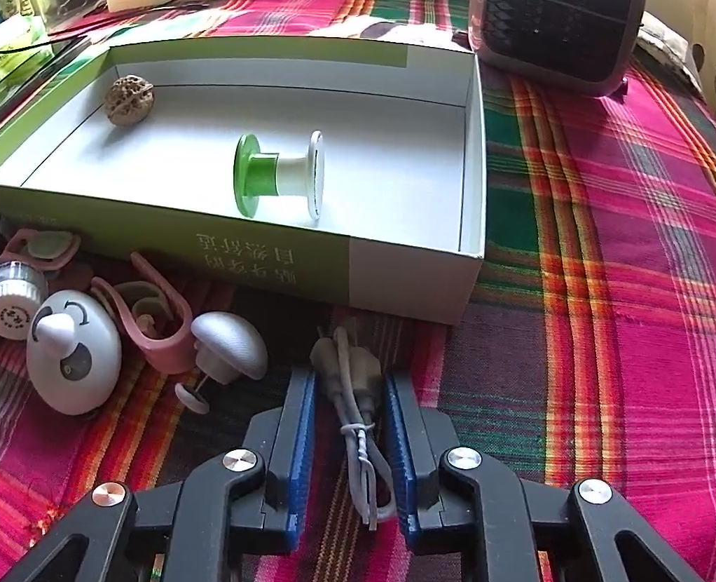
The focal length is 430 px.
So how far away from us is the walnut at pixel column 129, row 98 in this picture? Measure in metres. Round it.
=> 0.20
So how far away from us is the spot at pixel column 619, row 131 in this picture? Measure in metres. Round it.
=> 0.23
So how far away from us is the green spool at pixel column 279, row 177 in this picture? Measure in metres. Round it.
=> 0.16
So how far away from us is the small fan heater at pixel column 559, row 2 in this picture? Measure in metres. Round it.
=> 0.20
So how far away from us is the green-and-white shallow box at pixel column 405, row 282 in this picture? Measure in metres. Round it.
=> 0.13
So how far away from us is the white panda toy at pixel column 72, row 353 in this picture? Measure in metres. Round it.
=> 0.11
